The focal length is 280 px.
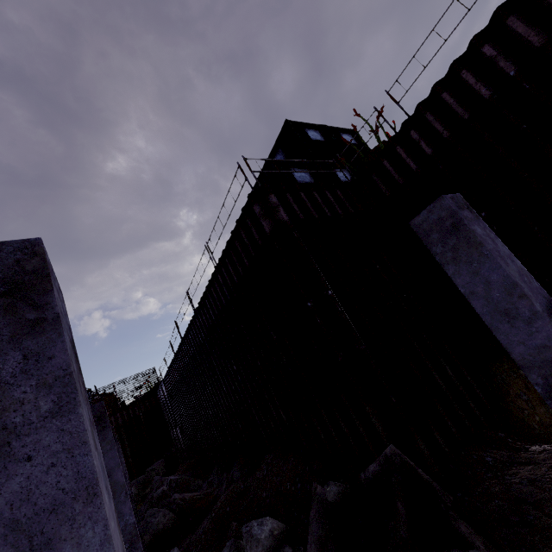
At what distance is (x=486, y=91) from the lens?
6043mm

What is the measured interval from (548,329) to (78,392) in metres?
4.59

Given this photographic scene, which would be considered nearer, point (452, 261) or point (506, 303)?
point (506, 303)

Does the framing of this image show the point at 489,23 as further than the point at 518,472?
Yes

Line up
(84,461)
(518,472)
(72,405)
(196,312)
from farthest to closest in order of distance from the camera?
(196,312) > (518,472) > (72,405) > (84,461)

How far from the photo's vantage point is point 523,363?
3539mm

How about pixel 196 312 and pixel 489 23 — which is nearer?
pixel 489 23

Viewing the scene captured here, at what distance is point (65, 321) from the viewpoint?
4.86 ft

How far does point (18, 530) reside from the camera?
2.89 feet

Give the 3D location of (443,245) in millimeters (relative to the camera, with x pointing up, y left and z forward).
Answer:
(443, -2428, 3994)

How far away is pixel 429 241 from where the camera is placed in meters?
4.14

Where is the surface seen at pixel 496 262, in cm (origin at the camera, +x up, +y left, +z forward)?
(17, -283, 354)

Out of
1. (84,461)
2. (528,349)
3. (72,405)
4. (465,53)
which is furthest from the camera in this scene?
(465,53)

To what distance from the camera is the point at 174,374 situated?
63.5ft

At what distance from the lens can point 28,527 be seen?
89 centimetres

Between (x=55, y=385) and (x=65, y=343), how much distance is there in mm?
172

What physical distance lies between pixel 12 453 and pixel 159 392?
99.5ft

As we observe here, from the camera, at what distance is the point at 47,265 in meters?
1.31

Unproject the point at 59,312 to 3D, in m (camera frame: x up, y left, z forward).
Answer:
(-0.17, 1.00, 1.27)

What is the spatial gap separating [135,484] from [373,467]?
20.4m

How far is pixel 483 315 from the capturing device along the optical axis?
12.4 ft

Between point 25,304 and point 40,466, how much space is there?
640mm

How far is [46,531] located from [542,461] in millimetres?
6732
